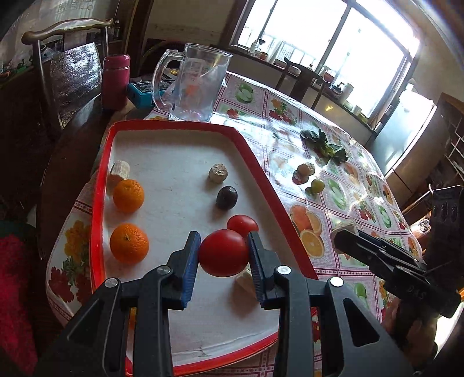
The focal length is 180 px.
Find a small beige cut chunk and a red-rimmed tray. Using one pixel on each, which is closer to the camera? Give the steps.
Small beige cut chunk: pixel (218, 174), depth ≈ 22.6 cm
Red-rimmed tray: pixel (223, 326), depth ≈ 12.8 cm
Compare the depths: 12.8 < 22.6
Answer: red-rimmed tray
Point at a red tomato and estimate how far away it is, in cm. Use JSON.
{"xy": [223, 253], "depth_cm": 10.1}
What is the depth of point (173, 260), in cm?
8.7
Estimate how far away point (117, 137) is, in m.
0.221
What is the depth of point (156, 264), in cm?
14.9
